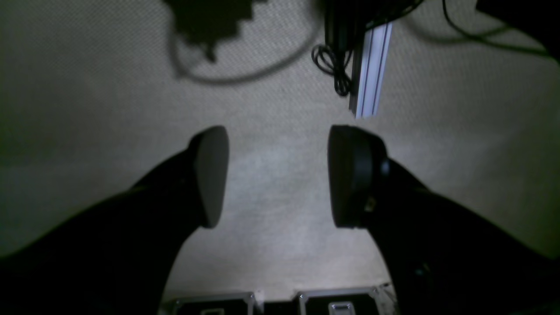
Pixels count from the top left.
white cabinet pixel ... Not visible
estimated 3D distance, the point at 270,27 to the pale aluminium rail at pixel 370,70 ... 10.2 in
the point at 323,84 depth ... 25.1 in
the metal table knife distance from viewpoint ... Not in view
